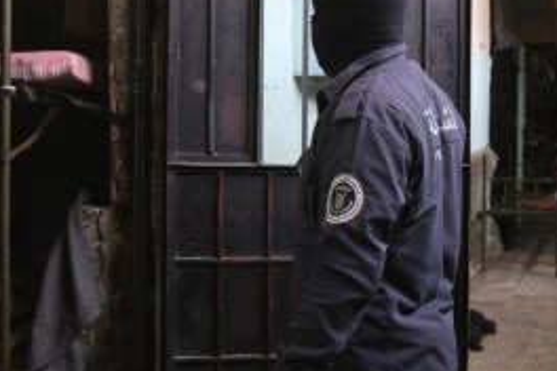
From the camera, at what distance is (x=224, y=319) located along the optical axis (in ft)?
10.1

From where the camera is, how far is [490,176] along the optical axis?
9395 mm

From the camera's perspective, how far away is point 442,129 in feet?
7.25

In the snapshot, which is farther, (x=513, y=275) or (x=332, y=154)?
(x=513, y=275)

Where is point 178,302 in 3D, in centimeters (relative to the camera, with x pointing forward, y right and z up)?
(307, -31, -36)

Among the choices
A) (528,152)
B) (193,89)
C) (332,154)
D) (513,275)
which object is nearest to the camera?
(332,154)

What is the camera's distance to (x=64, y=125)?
3440 millimetres

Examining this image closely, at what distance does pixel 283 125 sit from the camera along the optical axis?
3.53 metres

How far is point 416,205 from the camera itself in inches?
81.7

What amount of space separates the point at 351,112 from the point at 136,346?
1.46 m

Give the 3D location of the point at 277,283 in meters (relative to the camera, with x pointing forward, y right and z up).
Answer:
(3.11, 0.00, -0.30)

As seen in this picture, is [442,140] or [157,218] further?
[157,218]

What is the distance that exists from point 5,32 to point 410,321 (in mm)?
1348

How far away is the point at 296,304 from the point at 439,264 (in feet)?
1.08

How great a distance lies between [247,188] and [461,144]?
2.91 feet

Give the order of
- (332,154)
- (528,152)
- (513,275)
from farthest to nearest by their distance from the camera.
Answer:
(528,152) → (513,275) → (332,154)

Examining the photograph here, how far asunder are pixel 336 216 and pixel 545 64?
9937 millimetres

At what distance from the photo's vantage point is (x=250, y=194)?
307 cm

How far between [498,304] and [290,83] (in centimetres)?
390

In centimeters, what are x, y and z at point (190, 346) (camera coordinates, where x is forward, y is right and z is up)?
(309, -27, -49)

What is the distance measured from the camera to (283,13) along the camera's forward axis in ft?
12.2

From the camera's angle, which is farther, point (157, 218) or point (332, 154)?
point (157, 218)

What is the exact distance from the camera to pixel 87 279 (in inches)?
120
